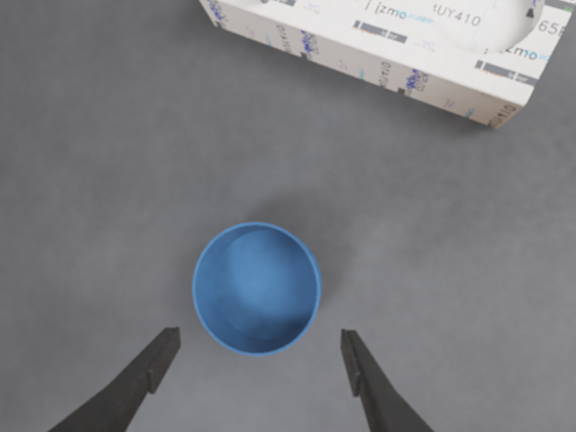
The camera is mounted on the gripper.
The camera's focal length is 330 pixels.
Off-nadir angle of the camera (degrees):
13 deg
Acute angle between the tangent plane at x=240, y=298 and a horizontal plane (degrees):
0 deg
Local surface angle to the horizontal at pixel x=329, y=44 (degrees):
89 deg
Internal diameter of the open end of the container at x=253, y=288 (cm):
6.0 cm
